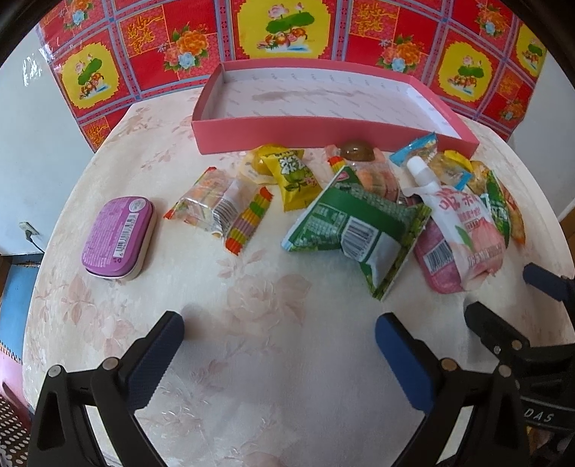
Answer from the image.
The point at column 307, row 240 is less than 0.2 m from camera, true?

Yes.

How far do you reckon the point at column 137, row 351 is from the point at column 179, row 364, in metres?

0.038 m.

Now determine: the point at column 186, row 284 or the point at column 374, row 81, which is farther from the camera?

The point at column 374, row 81.

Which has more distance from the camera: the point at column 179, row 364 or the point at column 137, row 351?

The point at column 179, row 364.

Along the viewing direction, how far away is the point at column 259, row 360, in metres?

0.101 m.

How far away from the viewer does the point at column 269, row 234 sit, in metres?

0.139 m.

